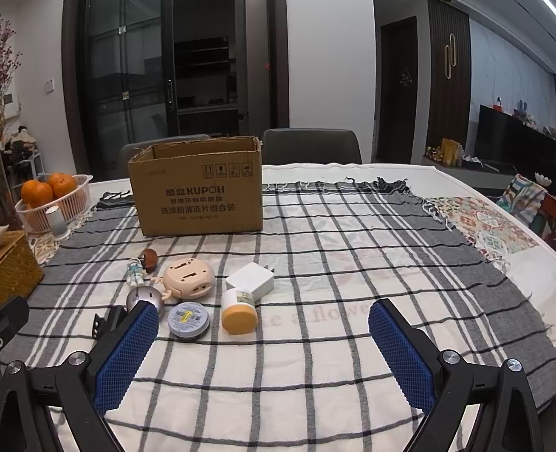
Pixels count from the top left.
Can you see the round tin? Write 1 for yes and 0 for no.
1
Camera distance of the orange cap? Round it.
10 inches
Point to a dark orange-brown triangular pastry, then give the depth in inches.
This image doesn't seem to have a dark orange-brown triangular pastry in it.
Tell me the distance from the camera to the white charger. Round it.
13 inches
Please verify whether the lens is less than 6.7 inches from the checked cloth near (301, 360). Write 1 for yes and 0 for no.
0
